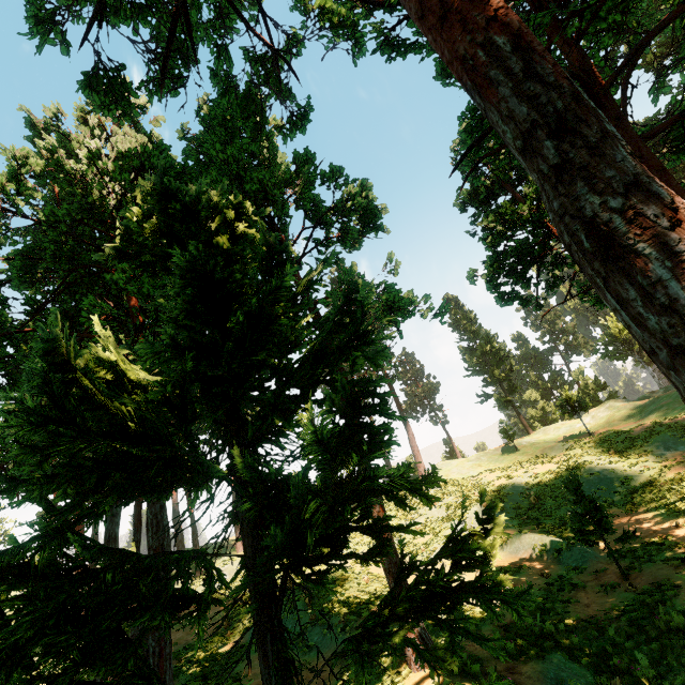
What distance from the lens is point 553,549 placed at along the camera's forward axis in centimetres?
1545

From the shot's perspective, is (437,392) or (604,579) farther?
(437,392)

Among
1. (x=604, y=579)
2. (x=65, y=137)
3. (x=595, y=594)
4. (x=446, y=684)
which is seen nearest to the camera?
(x=446, y=684)

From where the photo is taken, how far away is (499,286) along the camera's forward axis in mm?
21234

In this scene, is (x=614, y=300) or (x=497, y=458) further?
(x=497, y=458)

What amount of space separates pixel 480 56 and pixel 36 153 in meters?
20.8

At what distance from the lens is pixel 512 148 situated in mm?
3443

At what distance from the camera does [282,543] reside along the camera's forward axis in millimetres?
2896

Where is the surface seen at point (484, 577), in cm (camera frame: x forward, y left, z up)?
(460, -190, -315)

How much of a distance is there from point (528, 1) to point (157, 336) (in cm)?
1784

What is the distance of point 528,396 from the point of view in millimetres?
61000

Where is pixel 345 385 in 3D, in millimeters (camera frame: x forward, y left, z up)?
(3369, -26, -426)

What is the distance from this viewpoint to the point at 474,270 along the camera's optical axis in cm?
2008

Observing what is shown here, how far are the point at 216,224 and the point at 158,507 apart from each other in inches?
436

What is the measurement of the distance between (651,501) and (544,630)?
39.2 ft

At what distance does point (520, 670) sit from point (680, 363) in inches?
412

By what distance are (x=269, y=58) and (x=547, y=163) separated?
12514 mm

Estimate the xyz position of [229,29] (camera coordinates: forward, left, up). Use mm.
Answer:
(14867, 4902, 13590)

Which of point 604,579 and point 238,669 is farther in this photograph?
point 238,669

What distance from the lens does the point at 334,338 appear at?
15.7ft

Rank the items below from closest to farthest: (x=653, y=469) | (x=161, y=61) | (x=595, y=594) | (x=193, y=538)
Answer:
1. (x=161, y=61)
2. (x=595, y=594)
3. (x=653, y=469)
4. (x=193, y=538)

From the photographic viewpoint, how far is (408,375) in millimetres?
61500

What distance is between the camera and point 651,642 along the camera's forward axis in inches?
340
